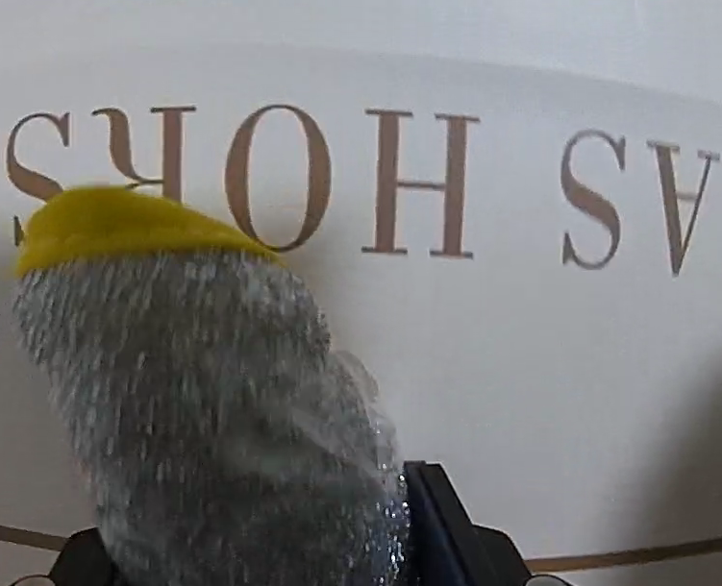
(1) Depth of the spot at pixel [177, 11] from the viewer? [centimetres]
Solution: 9.7 cm.
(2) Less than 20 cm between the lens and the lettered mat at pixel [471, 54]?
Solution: Yes.
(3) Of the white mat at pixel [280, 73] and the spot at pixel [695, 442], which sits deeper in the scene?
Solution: The spot at pixel [695, 442].
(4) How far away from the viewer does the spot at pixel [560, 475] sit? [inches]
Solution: 4.7 in.
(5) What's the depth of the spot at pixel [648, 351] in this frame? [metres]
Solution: 0.117 m.
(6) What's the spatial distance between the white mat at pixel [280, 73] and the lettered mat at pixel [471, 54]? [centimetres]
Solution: 3.5 cm.
